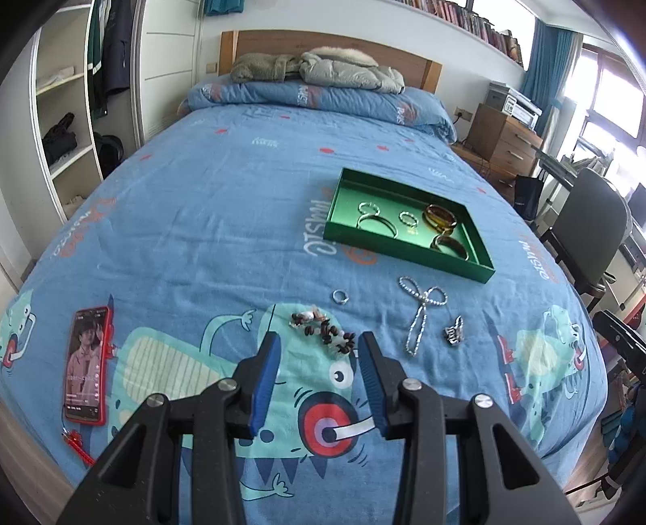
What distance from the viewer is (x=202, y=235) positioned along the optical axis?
34.8 centimetres

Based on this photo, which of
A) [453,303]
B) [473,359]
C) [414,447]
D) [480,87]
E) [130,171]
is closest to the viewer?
[414,447]

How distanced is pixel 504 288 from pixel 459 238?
0.142 meters

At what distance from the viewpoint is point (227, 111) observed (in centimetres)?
92.5

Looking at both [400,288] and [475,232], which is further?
[475,232]

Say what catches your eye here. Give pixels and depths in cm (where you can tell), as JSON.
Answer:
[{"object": "pearl necklace", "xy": [422, 311]}, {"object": "small silver ring", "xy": [340, 297]}, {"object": "red phone", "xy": [85, 365]}, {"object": "dark beaded bracelet", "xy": [323, 329]}, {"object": "blue bedspread", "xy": [201, 225], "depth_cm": 36.4}]

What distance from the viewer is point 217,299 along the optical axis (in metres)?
0.284

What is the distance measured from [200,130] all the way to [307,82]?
0.685 m

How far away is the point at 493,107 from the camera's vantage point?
4.137ft

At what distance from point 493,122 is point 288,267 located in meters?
2.017

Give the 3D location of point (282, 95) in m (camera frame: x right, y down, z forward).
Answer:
(-0.195, -0.912, 1.034)

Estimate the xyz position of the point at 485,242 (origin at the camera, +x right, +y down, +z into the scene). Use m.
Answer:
(0.376, -0.068, 0.470)

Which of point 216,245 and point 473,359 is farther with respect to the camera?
point 216,245

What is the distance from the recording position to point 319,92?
1.044m

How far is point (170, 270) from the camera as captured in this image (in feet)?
0.983

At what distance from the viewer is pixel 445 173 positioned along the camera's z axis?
29.27 inches

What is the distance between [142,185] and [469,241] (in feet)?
2.409

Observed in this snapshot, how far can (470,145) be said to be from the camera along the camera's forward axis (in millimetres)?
1591
